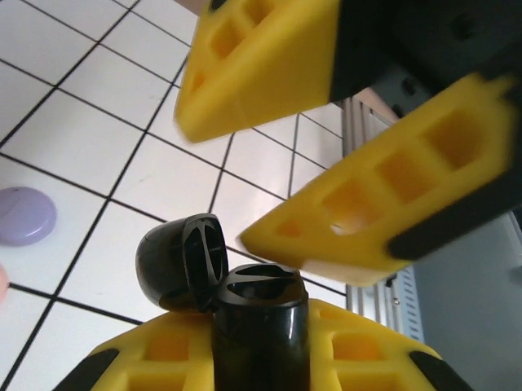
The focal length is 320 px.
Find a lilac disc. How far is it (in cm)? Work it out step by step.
Location: (28, 212)
Edge pixels: (28, 188), (28, 243)
Apparent span = 243 - 188 = 55 px
Physical span ≈ 4.5 cm
Depth = focal length · physical span / apparent span = 320 · 4.5 / 55 = 26.2 cm
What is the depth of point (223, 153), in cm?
41.8
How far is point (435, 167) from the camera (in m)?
0.063
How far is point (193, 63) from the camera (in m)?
0.095
